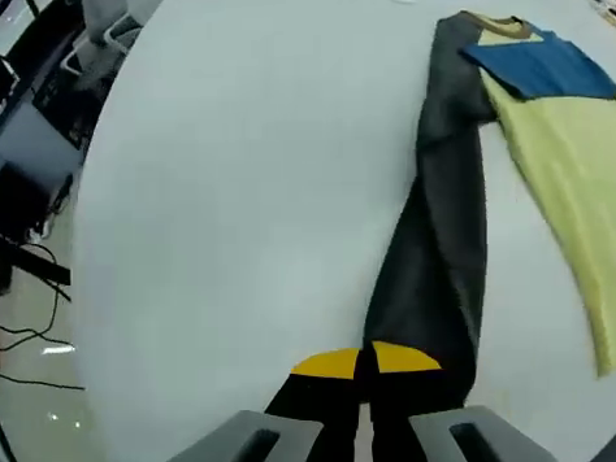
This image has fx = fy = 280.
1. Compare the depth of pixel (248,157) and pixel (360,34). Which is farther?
Pixel (360,34).
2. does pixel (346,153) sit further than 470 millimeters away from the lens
No.
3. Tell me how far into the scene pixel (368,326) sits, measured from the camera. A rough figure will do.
133 millimeters.
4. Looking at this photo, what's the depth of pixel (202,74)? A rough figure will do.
259 millimeters.
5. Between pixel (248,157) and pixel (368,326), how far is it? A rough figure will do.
147 millimeters.
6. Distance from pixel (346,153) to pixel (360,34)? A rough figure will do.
176 millimeters.
